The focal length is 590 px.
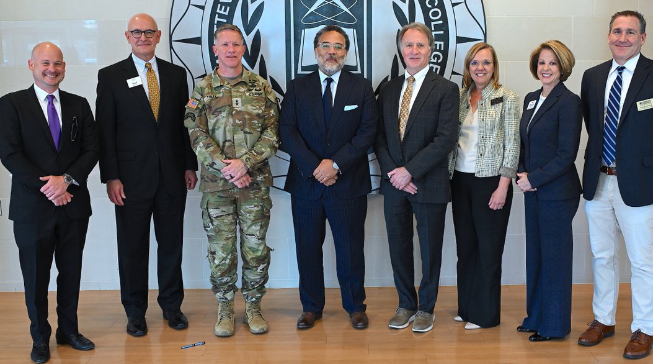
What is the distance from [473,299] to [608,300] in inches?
30.5

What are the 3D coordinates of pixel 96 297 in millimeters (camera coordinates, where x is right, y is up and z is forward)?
(-1702, -851, 4449)

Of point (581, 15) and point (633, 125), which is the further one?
point (581, 15)

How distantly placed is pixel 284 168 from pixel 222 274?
40.0 inches

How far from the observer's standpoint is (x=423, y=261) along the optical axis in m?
3.67

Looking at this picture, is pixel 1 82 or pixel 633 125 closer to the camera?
pixel 633 125

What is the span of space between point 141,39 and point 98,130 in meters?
0.60

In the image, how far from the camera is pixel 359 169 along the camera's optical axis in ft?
12.1

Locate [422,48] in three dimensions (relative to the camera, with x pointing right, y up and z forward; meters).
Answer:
(0.58, 0.81, 3.55)

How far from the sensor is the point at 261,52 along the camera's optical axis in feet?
14.1

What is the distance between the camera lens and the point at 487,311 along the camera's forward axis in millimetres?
3647

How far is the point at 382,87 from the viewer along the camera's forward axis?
3.78 metres

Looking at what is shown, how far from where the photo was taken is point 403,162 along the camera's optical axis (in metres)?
3.59

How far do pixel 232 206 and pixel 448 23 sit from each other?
2031 millimetres

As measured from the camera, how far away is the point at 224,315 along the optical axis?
12.1 ft

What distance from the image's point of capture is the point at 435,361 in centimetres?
321

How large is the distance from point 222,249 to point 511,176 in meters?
1.78

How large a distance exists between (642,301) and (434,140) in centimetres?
147

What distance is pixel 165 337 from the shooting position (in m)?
3.63

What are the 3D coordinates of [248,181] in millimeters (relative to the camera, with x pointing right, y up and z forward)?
(-465, 6, 3547)

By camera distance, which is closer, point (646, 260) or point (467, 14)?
point (646, 260)
